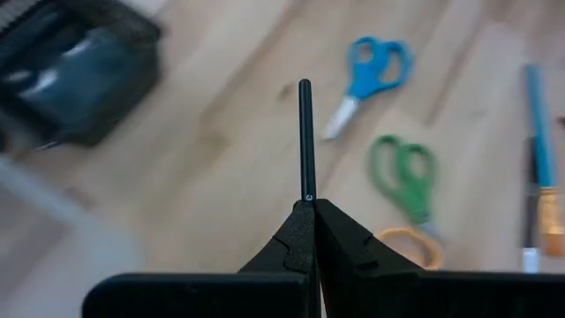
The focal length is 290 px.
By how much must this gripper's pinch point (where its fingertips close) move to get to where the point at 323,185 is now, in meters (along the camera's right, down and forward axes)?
(0.021, 0.000, 0.124)

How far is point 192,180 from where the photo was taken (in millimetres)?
224

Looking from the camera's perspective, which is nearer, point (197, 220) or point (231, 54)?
point (197, 220)

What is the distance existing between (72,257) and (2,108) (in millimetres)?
110

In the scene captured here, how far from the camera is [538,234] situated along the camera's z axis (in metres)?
0.24

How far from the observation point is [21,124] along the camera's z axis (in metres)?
0.18

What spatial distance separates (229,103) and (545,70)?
31.8 centimetres

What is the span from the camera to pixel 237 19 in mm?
268

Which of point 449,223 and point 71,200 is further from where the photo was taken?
point 449,223

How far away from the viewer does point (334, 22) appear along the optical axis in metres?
0.28

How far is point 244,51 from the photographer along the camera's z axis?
25.9cm

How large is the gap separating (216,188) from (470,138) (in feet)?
0.75

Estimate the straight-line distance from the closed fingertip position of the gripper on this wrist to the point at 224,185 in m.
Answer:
0.13

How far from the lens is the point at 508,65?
0.28 metres

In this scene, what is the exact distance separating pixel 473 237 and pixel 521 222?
1.88 inches

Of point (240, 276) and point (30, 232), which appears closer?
point (240, 276)

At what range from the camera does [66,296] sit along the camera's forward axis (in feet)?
0.64

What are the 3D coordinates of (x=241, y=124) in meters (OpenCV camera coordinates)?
(-0.037, -0.032, 0.241)

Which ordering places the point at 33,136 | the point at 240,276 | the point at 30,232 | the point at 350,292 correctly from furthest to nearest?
the point at 30,232, the point at 33,136, the point at 350,292, the point at 240,276

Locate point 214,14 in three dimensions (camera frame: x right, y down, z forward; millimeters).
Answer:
(-66, -138, 267)

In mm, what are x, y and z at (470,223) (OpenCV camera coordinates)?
(155, 52, 237)

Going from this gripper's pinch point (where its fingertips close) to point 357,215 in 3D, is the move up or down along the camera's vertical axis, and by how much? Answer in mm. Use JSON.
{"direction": "down", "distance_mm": 24}

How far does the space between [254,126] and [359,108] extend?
9.5 centimetres

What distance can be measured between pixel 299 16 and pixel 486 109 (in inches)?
7.86

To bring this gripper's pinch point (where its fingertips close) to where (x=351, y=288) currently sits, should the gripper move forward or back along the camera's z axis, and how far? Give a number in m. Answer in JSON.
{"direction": "back", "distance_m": 0.048}

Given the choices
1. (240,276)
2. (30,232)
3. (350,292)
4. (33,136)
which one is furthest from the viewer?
(30,232)

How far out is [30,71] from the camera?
23.4 centimetres
